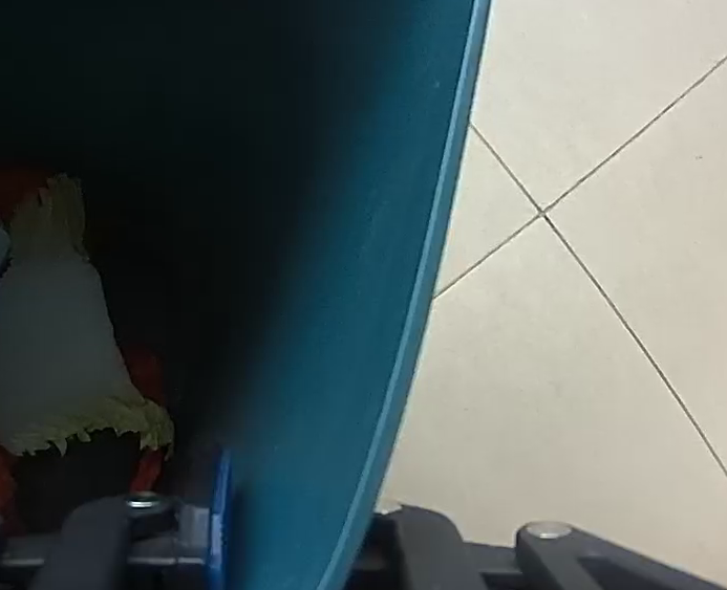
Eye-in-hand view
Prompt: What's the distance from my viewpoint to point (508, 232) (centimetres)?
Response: 45.9 centimetres

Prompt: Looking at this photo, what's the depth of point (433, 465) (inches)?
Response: 15.7 inches

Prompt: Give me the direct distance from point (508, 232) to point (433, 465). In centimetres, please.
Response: 14.8 centimetres

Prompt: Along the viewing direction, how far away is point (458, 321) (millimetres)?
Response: 430 millimetres

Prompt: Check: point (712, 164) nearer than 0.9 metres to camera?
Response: yes

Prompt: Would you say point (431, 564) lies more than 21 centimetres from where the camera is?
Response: no

